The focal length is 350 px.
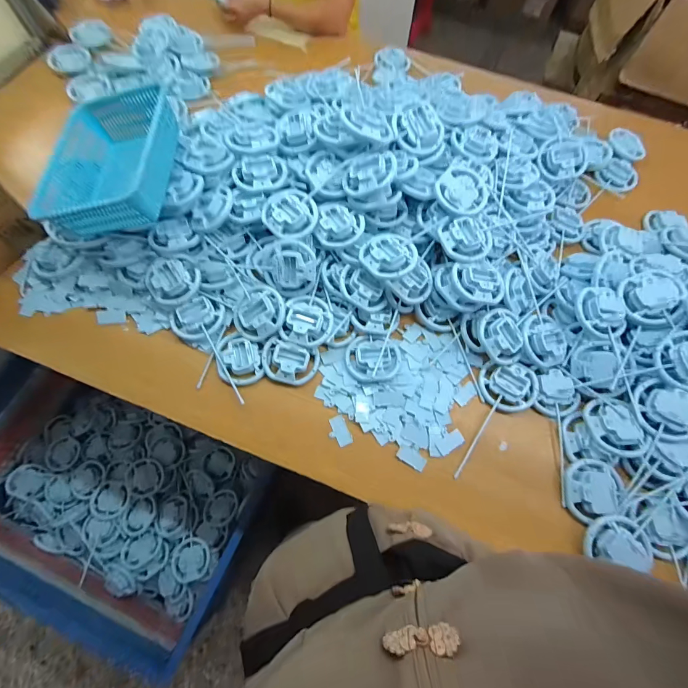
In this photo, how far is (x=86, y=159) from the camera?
70.4 cm

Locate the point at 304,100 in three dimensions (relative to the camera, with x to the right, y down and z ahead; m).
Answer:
(-0.092, -0.572, 0.812)

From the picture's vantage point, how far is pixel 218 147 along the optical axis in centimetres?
68.5

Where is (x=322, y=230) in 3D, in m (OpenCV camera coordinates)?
(-0.041, -0.218, 0.663)

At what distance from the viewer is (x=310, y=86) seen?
0.811m

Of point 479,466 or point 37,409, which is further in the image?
point 37,409

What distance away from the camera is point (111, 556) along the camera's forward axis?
3.259 ft

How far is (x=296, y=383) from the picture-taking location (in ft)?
2.117

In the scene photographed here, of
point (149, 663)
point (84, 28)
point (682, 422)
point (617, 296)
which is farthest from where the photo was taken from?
point (84, 28)

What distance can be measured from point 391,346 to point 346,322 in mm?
98

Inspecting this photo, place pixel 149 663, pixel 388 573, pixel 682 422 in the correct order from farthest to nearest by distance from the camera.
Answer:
pixel 149 663 > pixel 682 422 > pixel 388 573

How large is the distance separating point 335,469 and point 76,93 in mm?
1179

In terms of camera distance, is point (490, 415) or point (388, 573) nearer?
point (388, 573)

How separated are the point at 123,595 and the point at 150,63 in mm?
1456

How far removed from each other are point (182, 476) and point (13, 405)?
59.3 centimetres

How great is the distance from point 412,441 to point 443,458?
63 millimetres

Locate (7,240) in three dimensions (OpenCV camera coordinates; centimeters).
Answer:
(-68.7, -21.2, 70.7)

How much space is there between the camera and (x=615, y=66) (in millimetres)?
1293

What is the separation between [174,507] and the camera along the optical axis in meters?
1.002

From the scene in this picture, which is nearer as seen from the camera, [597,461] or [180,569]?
[597,461]

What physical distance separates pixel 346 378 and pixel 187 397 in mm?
297

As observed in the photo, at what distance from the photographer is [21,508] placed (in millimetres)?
1078

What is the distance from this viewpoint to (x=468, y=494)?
0.601 m
